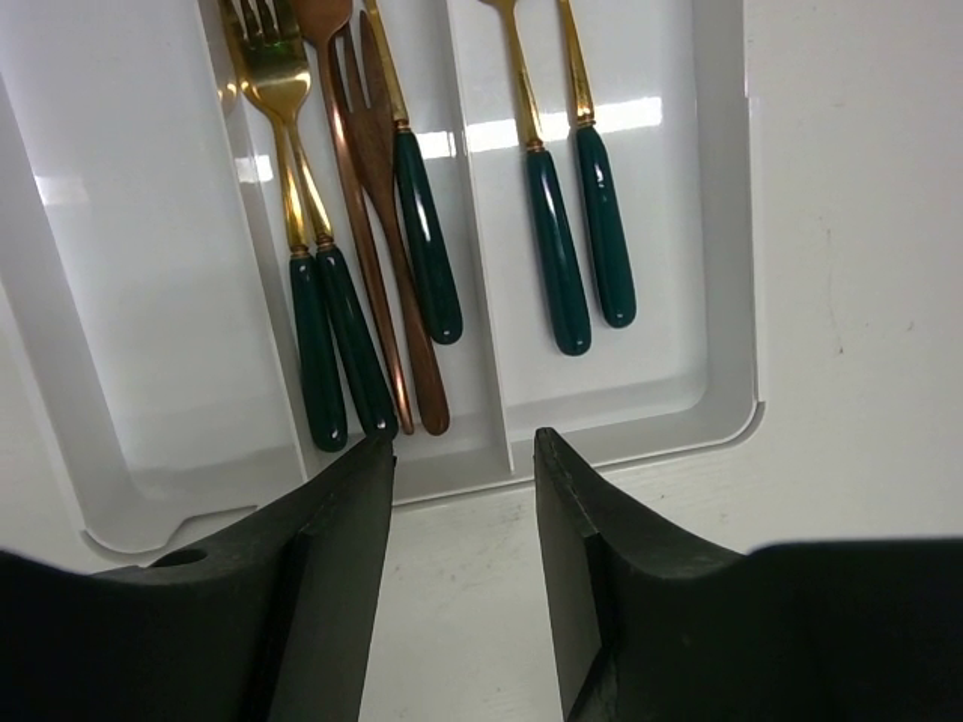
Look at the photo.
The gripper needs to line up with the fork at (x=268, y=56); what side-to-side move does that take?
7.1 centimetres left.
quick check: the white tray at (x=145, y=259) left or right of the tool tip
Left.
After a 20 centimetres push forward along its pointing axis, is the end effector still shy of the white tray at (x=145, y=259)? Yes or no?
No.
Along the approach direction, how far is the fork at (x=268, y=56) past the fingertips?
13.8 centimetres.
